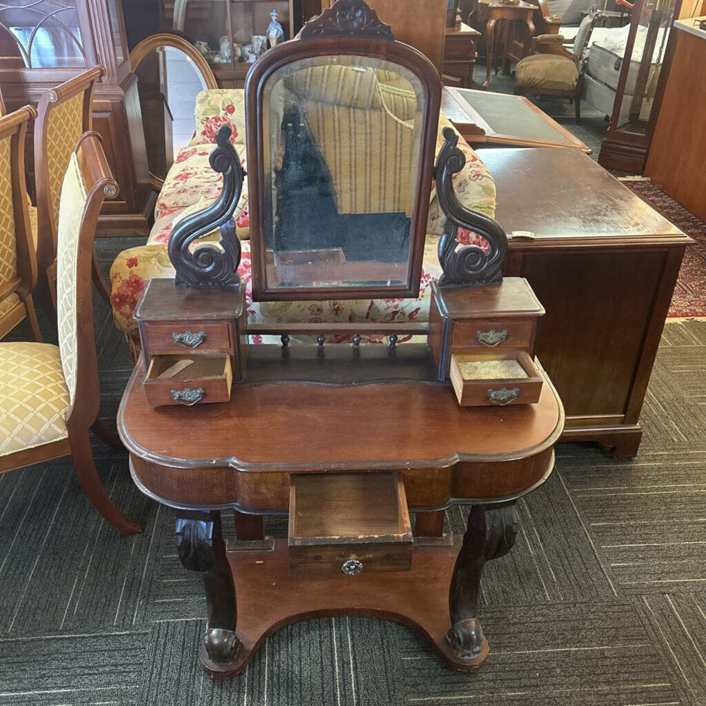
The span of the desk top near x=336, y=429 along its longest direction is 0.94 m.
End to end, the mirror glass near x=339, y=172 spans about 0.50 m.
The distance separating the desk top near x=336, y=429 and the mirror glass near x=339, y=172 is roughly 0.55 m.
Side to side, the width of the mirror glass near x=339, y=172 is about 0.32 m.
